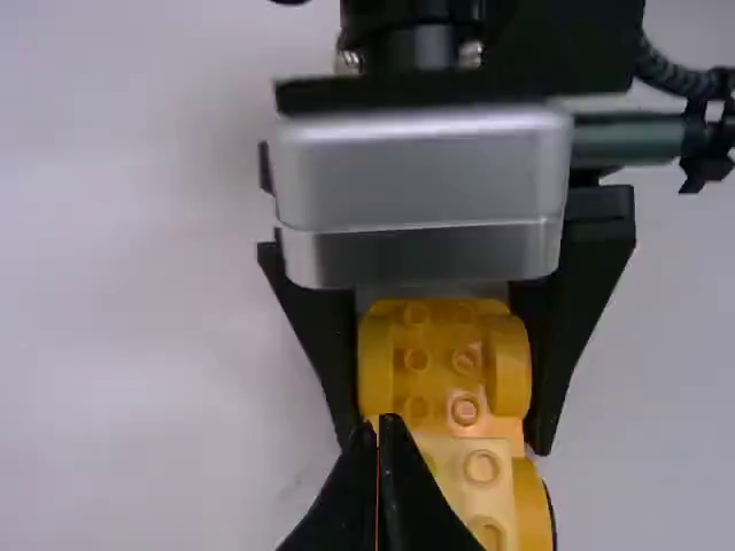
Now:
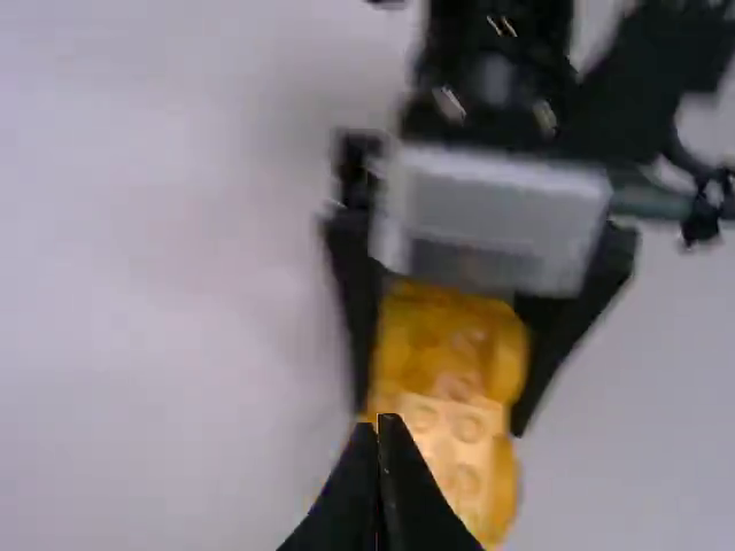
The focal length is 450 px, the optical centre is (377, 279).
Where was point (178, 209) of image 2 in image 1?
[100, 264]
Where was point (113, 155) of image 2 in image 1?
[22, 217]
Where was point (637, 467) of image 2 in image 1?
[669, 473]
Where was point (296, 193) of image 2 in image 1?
[230, 224]
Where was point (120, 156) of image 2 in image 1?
[30, 217]
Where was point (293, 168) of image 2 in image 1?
[224, 197]
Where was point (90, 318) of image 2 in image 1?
[5, 407]
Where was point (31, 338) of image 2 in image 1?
out of view
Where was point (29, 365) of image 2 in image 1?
out of view
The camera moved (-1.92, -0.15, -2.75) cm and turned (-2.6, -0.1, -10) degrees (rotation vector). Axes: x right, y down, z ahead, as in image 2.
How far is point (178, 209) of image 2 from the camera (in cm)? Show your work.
Match in image 1: (100, 264)
Lens distortion: small
With the camera's turn undone = (100, 264) rotated by (2.6, 0.1, 10) degrees = (108, 196)
Parallax in x = 108 - 178 = -70 px
Pixels from centre = 108 - 377 = -269 px
Depth = (focal length * move right - pixels from centre * move ahead) / parallax = (450 * (-1.92) - (-269) * (-2.75)) / (-70) = (-864 - 739.75) / (-70) = -1603.75 / (-70) = 22.9 cm
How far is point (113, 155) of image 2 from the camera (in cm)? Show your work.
Match in image 1: (22, 217)
Lens distortion: small
With the camera's turn undone = (22, 217) rotated by (2.6, 0.1, 10) degrees = (38, 135)
Parallax in x = 38 - 113 = -75 px
Pixels from centre = 38 - 377 = -339 px
Depth = (focal length * move right - pixels from centre * move ahead) / parallax = (450 * (-1.92) - (-339) * (-2.75)) / (-75) = (-864 - 932.25) / (-75) = -1796.25 / (-75) = 23.9 cm
